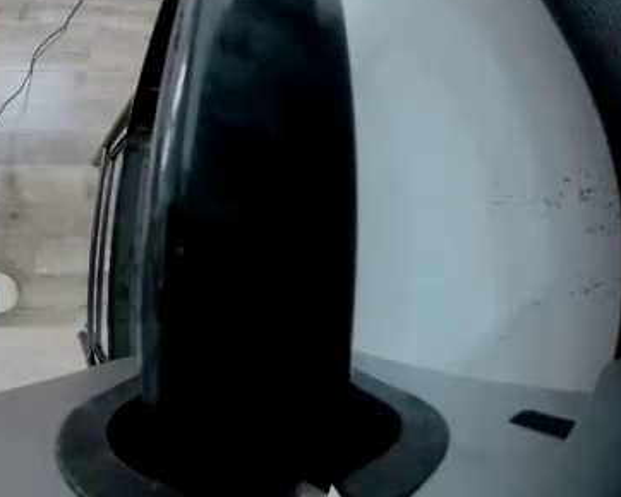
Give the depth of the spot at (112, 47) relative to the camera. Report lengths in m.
~0.481 m
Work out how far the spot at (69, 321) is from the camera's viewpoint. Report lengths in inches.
~18.8 in
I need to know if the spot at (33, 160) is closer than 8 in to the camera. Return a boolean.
False
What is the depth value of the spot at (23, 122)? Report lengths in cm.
~36.6 cm
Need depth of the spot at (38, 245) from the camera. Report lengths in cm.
~42.6 cm
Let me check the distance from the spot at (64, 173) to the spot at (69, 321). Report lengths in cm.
~39.1 cm
